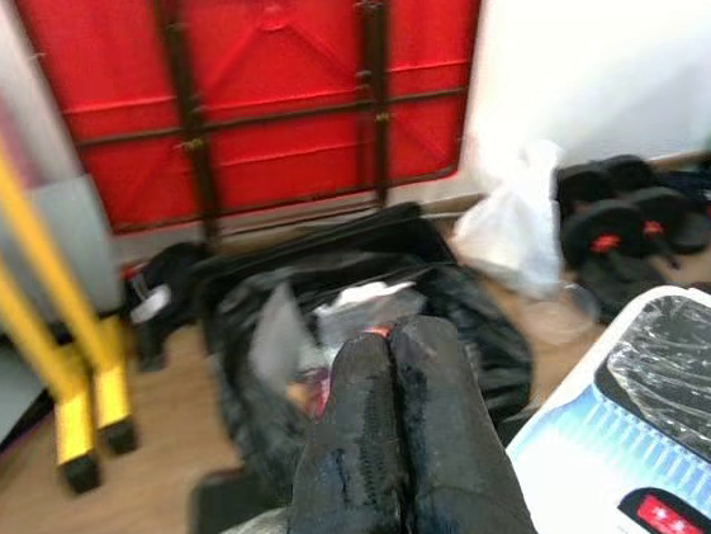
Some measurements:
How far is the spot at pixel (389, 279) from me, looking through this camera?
Estimated at 90.4cm.

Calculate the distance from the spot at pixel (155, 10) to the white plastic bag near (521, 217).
Roughly 83.9cm.

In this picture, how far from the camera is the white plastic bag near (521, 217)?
About 117.2cm from the camera.

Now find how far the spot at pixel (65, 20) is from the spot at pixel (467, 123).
~82.0cm

